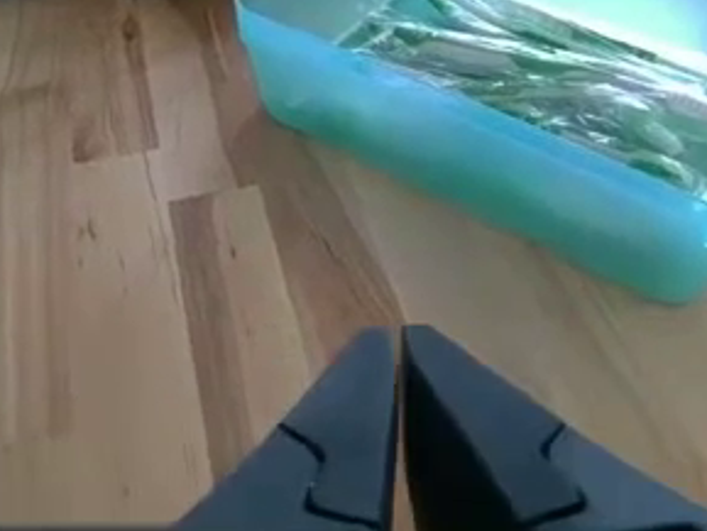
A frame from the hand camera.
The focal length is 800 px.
**So is point (360, 106) further from the camera than 51cm, would you say? Return a boolean.**
false

**What is the distance between point (377, 165) and point (223, 449), measured point to point? No need to be exact.**
about 16cm

**How far off is point (485, 123) from whoever took this picture? No need to be exact.**
about 32cm

**Looking from the camera, how much further away is point (615, 128) than point (240, 456)? No need to be exact.**
about 8cm

